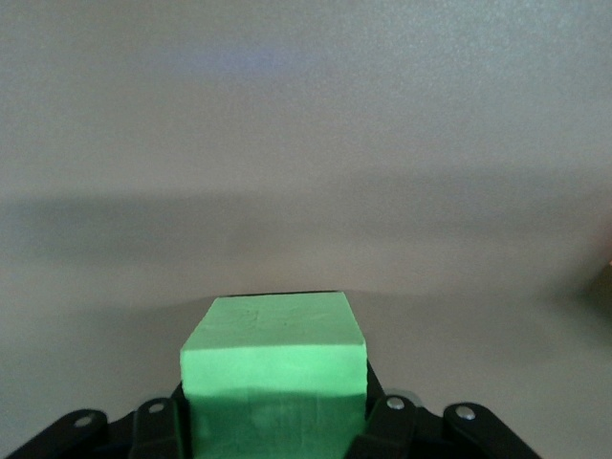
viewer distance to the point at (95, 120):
0.155 m
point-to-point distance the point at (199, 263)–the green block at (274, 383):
0.078 m
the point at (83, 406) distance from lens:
0.196 m
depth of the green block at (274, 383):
0.113 m
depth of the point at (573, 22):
0.146 m
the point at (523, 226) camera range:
0.170 m
